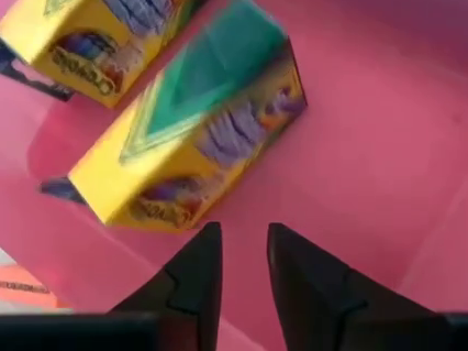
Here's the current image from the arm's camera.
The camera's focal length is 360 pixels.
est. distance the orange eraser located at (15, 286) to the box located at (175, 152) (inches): 6.4
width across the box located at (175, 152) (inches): 3.8
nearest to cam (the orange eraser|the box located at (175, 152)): box
